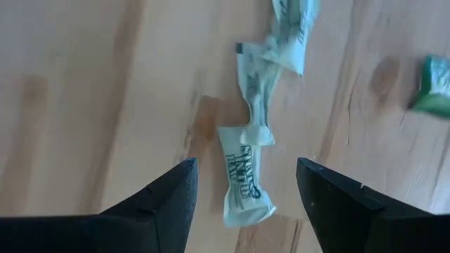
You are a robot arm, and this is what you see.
Query: If the green packet located at <432, 102> tows the green-and-white packet located at <249, 207> behind it, which way is the pair heading in the image, left or right?
Options: right | left
Result: right
Query: In the camera image, which way does the gripper travel when it goes straight from the green-and-white packet located at <249, 207> over to the green packet located at <432, 102>: right or left?
Options: left | right
Result: right
